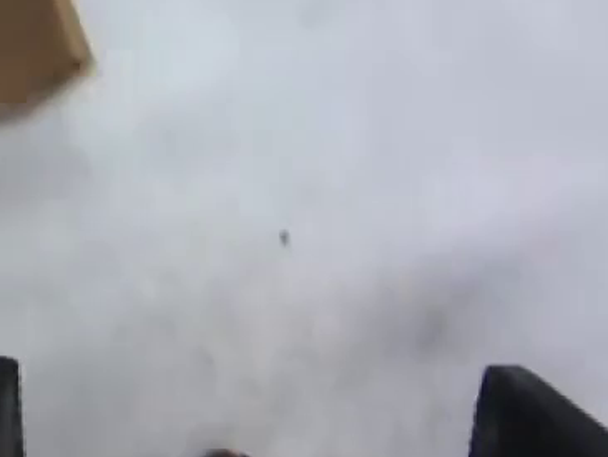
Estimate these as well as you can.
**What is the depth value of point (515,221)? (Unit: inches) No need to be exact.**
15 inches.

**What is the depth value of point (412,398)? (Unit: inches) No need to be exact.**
13 inches.

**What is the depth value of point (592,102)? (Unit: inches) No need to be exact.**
18 inches.

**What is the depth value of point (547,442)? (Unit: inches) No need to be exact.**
4 inches.

